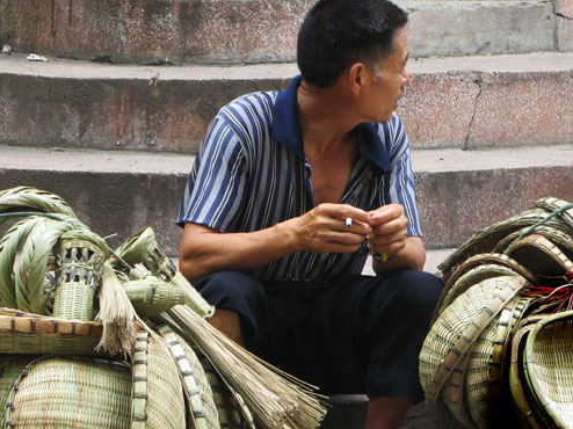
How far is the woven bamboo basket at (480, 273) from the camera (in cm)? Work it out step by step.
Endpoints: (435, 312), (533, 276)
Real size ≈ 25.5 cm
Size in the image = √((533 − 435)² + (312 − 276)²) = 104 px
Focal length ≈ 1440 px
Distance = focal length × real size / size in the image = 1440 × 25.5 / 104 = 353.1 cm
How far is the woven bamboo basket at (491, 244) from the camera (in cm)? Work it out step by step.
Endpoints: (438, 268), (542, 213)
Real size ≈ 30.3 cm
Size in the image = √((542 − 438)² + (268 − 213)²) = 118 px
Distance = focal length × real size / size in the image = 1440 × 30.3 / 118 = 369.8 cm
